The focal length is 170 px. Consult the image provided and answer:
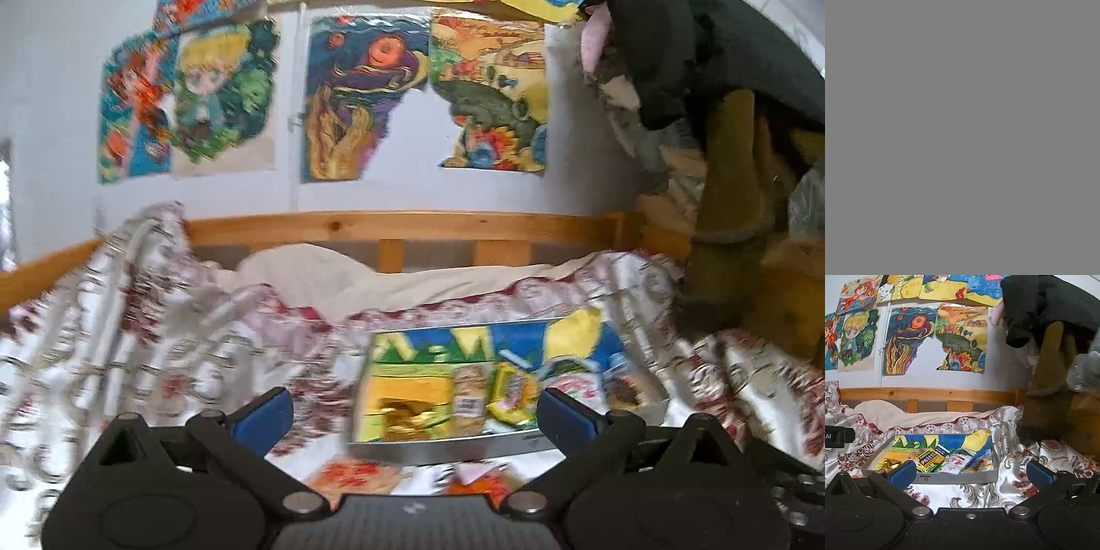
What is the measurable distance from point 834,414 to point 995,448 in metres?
0.663

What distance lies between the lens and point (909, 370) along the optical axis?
81.1cm

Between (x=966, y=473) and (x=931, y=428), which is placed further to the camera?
(x=931, y=428)

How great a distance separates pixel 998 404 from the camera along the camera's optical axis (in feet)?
2.635

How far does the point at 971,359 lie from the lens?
0.821 meters

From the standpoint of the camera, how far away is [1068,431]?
1.443ft

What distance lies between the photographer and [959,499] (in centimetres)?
31.5

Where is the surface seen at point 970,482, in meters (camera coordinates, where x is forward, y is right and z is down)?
(0.362, 0.016, 0.156)

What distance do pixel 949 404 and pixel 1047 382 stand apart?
19.14 inches

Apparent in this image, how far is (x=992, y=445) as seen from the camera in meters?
0.492

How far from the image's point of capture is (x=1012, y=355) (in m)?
0.822

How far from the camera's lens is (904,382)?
2.687 ft

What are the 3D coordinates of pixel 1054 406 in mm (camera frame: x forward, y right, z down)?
(399, 238, -18)

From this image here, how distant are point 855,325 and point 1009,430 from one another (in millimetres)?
966

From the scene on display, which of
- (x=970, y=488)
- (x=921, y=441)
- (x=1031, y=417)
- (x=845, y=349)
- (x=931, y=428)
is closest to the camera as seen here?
(x=970, y=488)

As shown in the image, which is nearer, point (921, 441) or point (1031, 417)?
point (1031, 417)

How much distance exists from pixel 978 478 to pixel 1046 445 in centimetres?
18.7

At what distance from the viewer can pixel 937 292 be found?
0.731 m

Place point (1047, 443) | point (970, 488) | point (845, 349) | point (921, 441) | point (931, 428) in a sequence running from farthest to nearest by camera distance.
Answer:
point (845, 349)
point (931, 428)
point (921, 441)
point (1047, 443)
point (970, 488)

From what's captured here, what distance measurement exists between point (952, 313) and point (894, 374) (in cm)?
42.6

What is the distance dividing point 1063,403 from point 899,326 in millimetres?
816

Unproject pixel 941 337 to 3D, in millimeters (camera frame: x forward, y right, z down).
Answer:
(791, -106, -373)

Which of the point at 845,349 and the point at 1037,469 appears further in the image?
the point at 845,349
